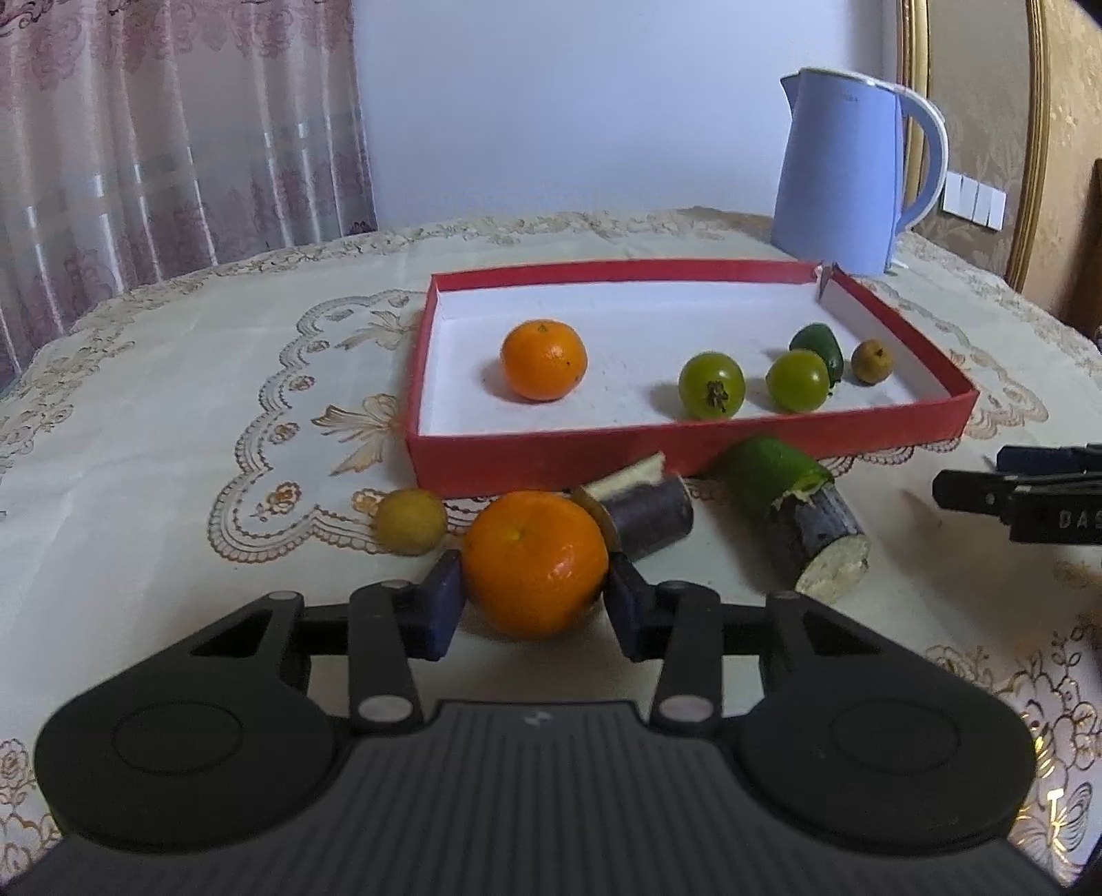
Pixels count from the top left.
Starting a slow downward pan at the top of the picture, which would a viewer see before the other: the blue electric kettle at (844, 173) or the tangerine at (534, 562)?
the blue electric kettle
If this photo were printed on thin paper and viewed through the back against a light, would the tangerine at (534, 562) appear to the right or left of the blue electric kettle at (844, 173)?
right
Which should a helper touch first if told to work through the objects from left to right in this photo, the small yellow fruit at (410, 521) or the green feijoa-like fruit at (818, 345)?
the small yellow fruit
Relative to the small yellow fruit at (410, 521), does the blue electric kettle at (844, 173) belong to the background or the foreground of the shot?
the background
If the robot visits the small yellow fruit at (410, 521) first and then the green feijoa-like fruit at (818, 345), which way does it travel between them, left or right?
right
Starting at the brown longan-like fruit at (872, 360) in the picture, which direction, left or right, leads horizontally to the tangerine at (534, 562)?
left
